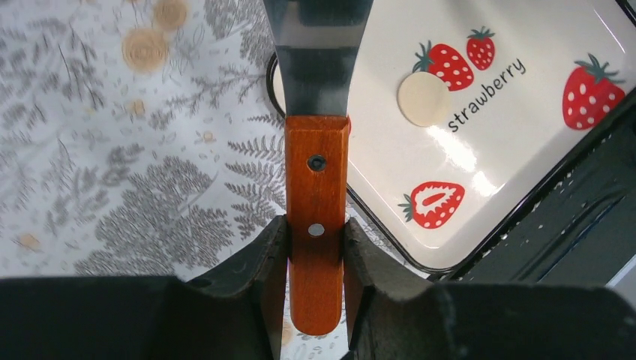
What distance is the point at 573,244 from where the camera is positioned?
1.120ft

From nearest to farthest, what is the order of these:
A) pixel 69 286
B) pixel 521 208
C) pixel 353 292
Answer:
1. pixel 69 286
2. pixel 353 292
3. pixel 521 208

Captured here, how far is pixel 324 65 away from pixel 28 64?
1.000 feet

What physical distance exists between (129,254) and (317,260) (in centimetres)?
22.5

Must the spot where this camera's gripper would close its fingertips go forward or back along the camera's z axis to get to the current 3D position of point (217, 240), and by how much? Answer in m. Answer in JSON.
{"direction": "forward", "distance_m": 0.144}

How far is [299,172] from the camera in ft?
0.40

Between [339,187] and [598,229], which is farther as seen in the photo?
[598,229]

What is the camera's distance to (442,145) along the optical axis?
32.1 cm

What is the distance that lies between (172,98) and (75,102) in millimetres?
81

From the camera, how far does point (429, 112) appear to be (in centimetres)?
31.7

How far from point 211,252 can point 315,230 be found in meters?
0.19

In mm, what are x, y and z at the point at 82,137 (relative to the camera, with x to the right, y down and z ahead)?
(-206, -40, 277)

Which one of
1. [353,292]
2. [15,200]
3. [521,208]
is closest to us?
[353,292]

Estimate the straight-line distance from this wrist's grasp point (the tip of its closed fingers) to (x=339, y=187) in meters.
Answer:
0.03

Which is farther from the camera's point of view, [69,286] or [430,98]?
[430,98]

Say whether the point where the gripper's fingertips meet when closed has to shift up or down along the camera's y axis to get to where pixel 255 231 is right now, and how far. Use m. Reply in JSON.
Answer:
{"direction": "down", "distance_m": 0.026}

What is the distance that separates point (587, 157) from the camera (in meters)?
0.35

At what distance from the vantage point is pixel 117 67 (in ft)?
0.92

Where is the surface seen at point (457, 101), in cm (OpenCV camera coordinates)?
(13.9, -8.2, 32.3)

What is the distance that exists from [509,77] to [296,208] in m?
0.31

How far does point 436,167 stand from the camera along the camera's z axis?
1.048 ft

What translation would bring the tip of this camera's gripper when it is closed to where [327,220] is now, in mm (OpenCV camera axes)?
(5, -4, -20)

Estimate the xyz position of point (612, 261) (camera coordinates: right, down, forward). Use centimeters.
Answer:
(31.8, 8.5, 34.7)

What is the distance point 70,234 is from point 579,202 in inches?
19.73

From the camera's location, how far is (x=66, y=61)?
276mm

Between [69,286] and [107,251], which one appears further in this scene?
[107,251]

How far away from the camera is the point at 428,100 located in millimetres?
317
